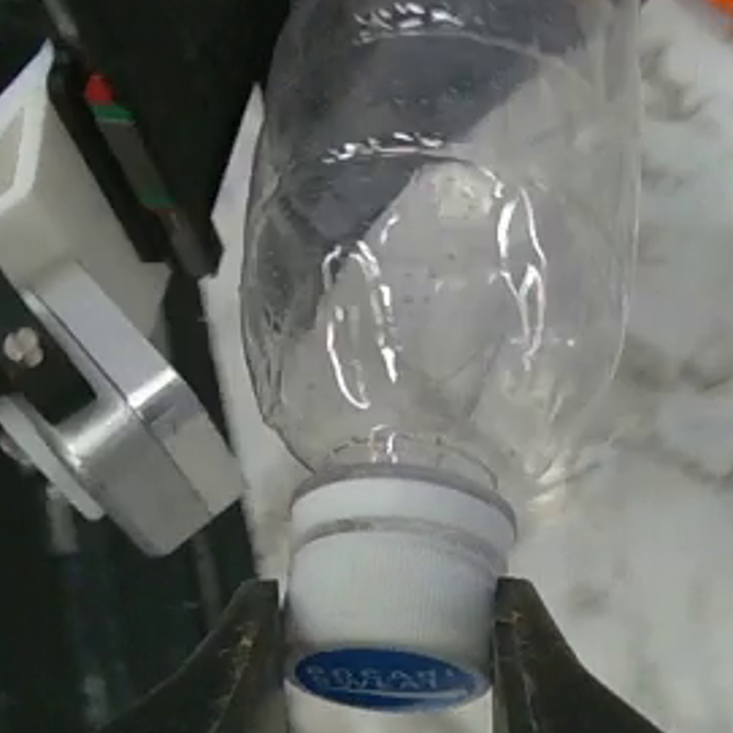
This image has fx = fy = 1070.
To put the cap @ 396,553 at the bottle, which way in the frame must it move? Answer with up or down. Up.
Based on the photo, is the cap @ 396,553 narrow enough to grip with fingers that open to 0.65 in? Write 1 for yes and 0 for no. 0
